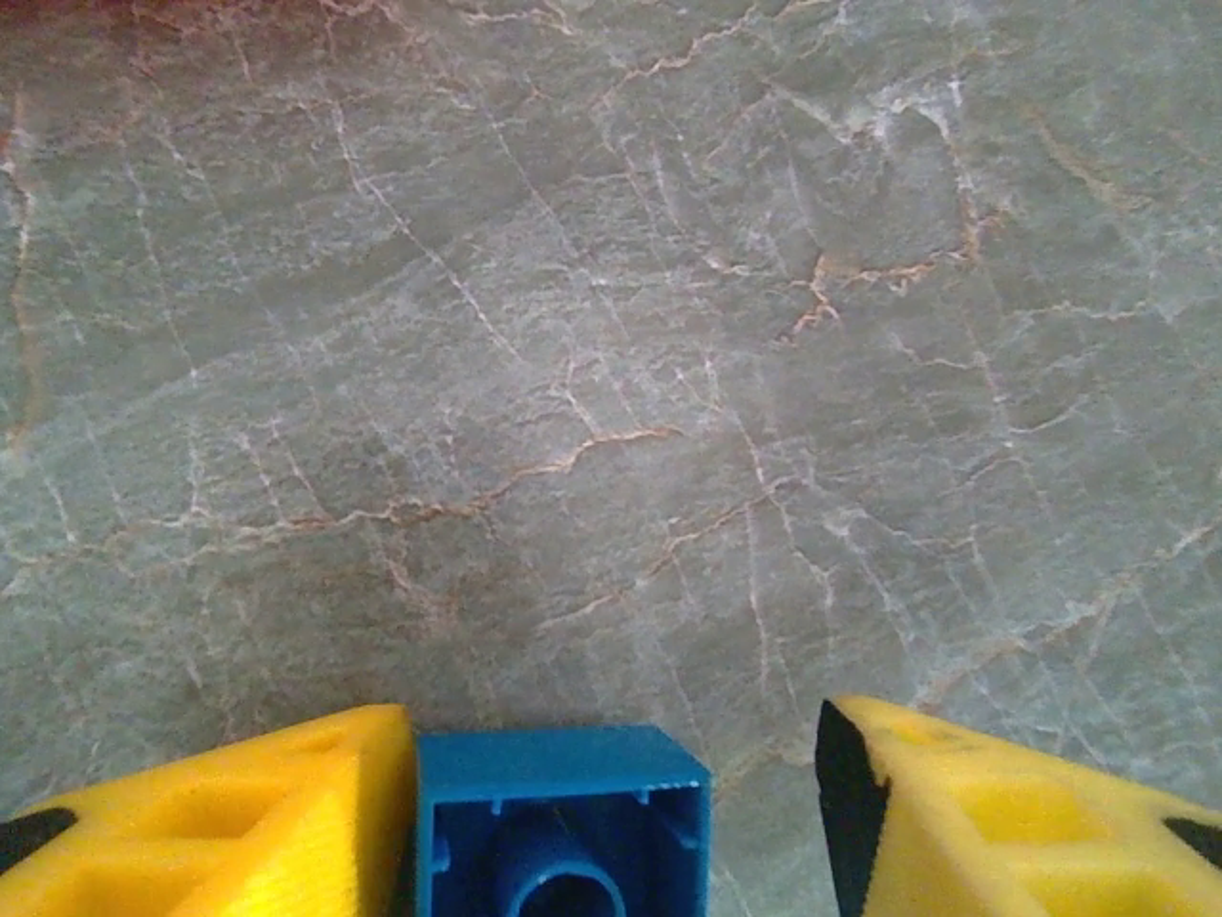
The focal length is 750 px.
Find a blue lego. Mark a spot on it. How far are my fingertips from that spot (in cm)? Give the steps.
Where the fingertips would meet: at (611, 738), depth ≈ 9.4 cm
Blue lego: at (541, 822), depth ≈ 8.2 cm
Ahead = object depth - fingertip depth = 8.2 - 9.4 = -1.2 cm
Right of the fingertips ≈ -0.8 cm
Down from the fingertips ≈ 0.5 cm
Distance = √(ahead² + right² + down²) = √((-1.2)² + (-0.8)² + 0.5²) = 1.5 cm
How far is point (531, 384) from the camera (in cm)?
10.4
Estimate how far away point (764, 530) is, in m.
0.112
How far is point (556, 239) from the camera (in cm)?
10.7
